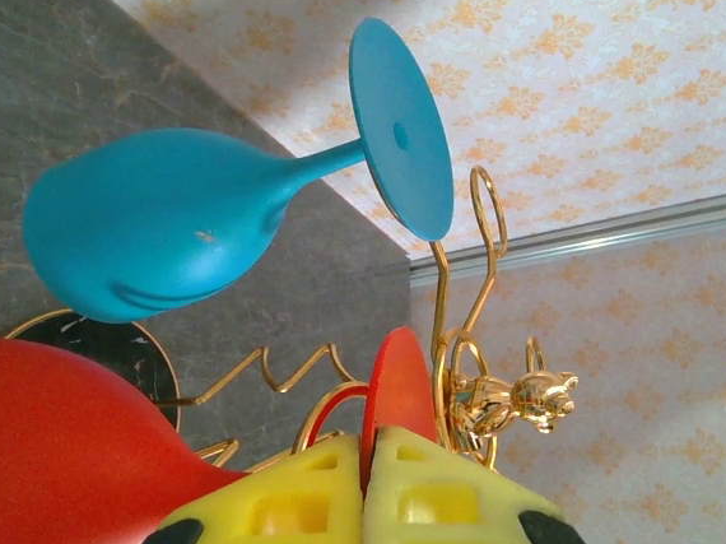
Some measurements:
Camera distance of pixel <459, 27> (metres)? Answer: 0.477 metres.
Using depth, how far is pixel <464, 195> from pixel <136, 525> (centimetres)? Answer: 68.8 centimetres.
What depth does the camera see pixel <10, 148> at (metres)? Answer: 0.351 metres.
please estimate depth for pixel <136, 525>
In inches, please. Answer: 5.2 inches.
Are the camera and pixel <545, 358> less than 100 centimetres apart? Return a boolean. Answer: True
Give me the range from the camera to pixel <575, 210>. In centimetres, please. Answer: 79.1 centimetres.
